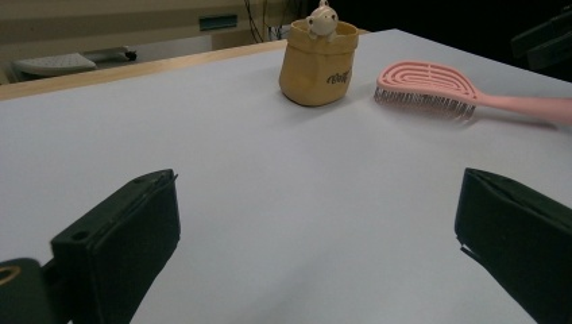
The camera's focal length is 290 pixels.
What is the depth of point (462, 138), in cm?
30.9
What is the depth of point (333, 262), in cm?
17.8
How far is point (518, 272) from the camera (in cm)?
7.1
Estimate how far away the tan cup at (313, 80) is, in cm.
29.8
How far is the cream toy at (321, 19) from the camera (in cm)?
28.0
